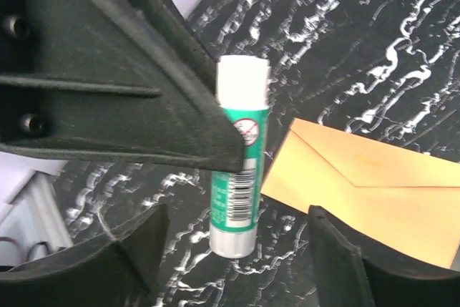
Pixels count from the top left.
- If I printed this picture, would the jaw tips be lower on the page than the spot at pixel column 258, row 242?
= no
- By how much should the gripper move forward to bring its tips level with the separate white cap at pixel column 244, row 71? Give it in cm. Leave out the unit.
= 0.5
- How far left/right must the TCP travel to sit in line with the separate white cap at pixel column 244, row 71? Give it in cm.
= 0.5 to the right
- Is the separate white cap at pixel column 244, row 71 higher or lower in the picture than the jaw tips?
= higher
